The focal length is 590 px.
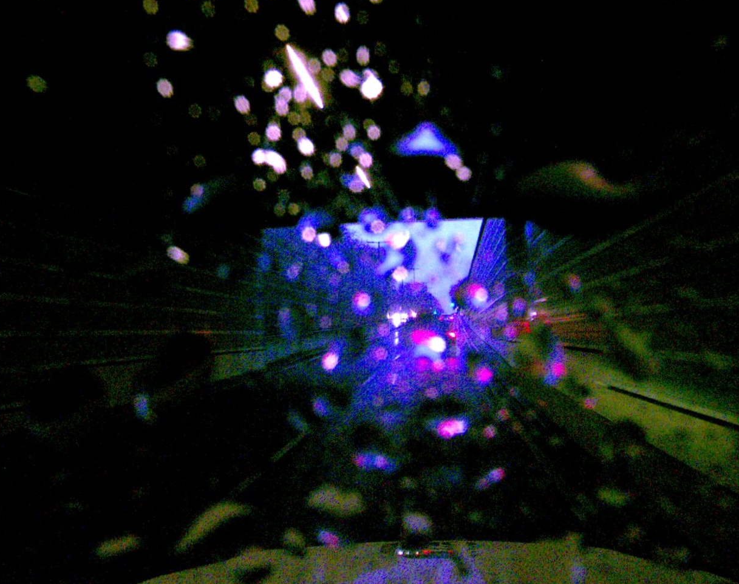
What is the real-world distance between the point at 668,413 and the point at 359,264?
122ft

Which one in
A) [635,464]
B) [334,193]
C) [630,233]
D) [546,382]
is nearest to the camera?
[635,464]

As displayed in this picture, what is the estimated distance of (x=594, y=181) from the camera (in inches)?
349

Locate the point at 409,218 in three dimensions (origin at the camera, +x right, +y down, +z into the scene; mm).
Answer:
(1295, -2341, 19021)

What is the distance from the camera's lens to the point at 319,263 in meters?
29.9

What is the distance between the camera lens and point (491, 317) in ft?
87.0

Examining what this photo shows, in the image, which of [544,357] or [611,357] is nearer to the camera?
[611,357]

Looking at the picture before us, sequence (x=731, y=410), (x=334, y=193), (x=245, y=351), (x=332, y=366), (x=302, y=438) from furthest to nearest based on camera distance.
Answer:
(x=332, y=366)
(x=245, y=351)
(x=334, y=193)
(x=302, y=438)
(x=731, y=410)

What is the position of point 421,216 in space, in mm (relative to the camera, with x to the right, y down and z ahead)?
(1694, -2397, 18963)

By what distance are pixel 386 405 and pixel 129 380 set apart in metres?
5.02

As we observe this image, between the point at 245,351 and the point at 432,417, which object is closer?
the point at 432,417

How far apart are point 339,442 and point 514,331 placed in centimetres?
1162

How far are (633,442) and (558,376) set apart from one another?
17.7ft

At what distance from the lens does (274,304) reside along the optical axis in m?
22.2

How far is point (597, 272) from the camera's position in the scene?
29.0ft

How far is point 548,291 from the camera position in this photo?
42.1ft

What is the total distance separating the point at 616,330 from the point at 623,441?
167 centimetres

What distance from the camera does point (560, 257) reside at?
1147 cm

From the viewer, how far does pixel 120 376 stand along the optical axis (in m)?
11.4

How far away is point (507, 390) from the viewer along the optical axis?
12.6 meters

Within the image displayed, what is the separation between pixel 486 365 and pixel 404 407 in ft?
31.2

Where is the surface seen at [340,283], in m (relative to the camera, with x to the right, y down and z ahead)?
(-1.68, -0.49, 35.39)
